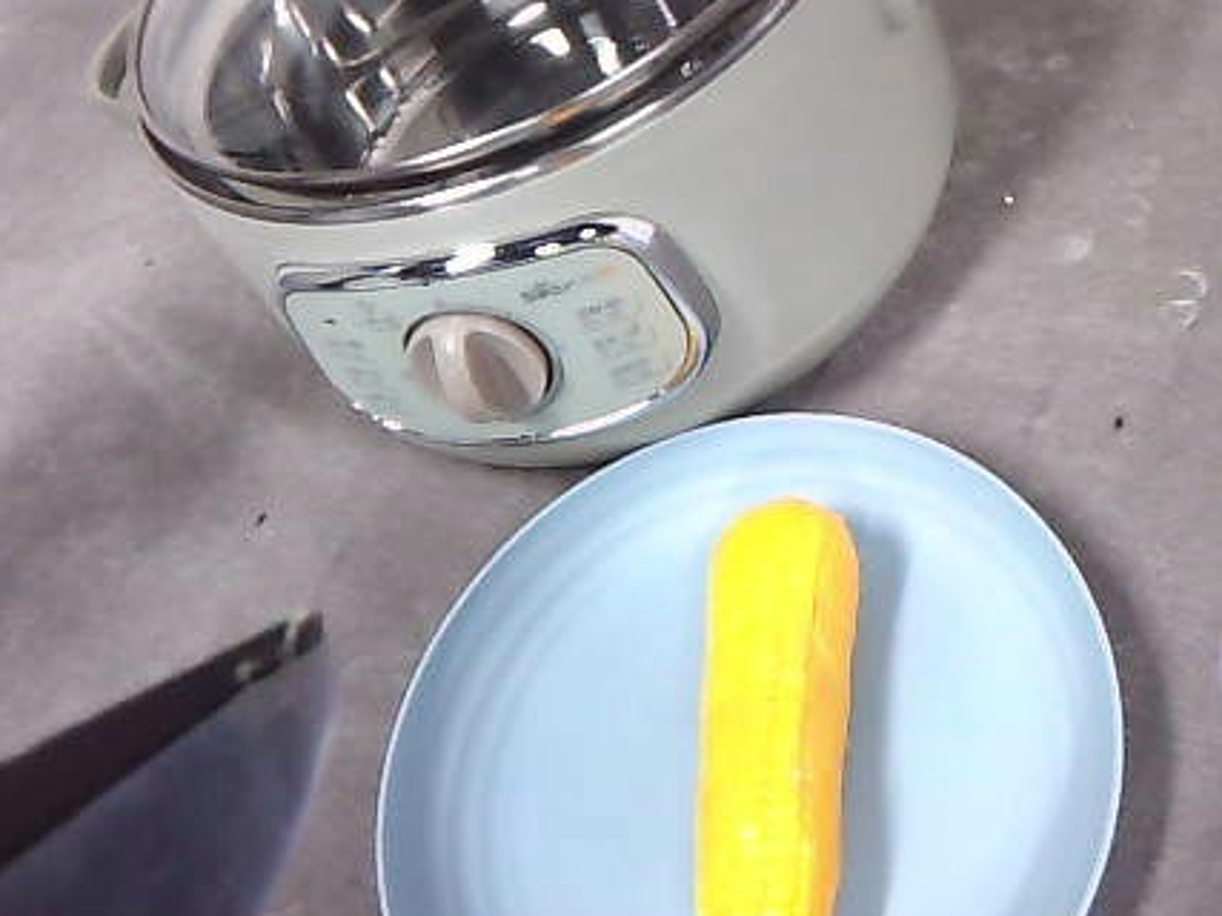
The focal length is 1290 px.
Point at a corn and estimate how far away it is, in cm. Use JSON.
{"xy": [782, 568], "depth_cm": 34.3}
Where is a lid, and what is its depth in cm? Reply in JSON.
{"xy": [413, 1], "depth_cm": 48.3}
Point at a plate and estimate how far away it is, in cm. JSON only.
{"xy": [542, 762], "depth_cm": 36.7}
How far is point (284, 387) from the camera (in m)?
0.50
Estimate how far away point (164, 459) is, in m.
0.50
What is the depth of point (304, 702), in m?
0.12
